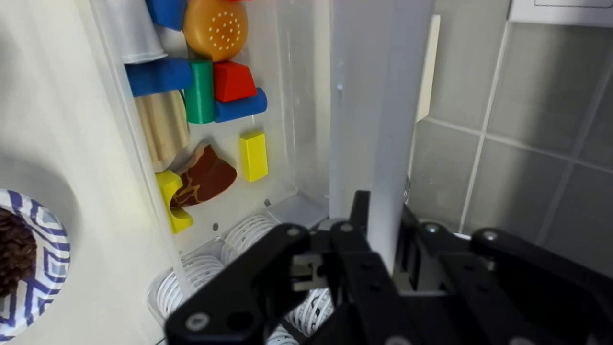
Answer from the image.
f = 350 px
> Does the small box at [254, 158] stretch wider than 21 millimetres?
yes
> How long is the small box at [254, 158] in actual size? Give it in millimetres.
62 millimetres
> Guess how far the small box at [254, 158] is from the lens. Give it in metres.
0.441 metres
